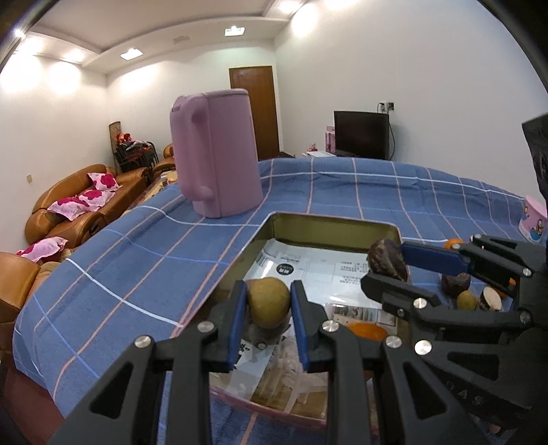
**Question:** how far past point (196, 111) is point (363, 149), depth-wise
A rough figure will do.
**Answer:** 137 cm.

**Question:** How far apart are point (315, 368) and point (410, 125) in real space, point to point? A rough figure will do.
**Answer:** 175 cm.

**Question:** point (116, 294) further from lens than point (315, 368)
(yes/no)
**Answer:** Yes.

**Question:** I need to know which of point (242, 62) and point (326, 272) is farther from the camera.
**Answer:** Point (242, 62).

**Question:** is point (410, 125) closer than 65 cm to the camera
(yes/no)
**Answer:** No.

